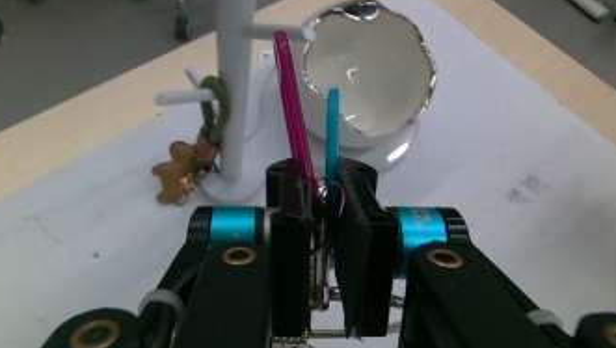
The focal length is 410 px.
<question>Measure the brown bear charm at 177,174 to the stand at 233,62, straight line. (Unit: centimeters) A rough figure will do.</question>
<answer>About 15 cm apart.</answer>
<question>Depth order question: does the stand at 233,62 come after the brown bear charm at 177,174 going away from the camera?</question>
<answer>no</answer>
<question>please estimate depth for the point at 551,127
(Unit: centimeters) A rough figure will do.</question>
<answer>Its depth is about 48 cm.</answer>
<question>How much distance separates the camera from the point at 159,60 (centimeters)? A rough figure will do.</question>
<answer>Somewhere near 45 cm.</answer>
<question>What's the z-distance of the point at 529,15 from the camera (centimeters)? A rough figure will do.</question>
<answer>It's roughly 167 cm from the lens.</answer>
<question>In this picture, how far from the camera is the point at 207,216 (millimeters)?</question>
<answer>That's 85 mm.</answer>
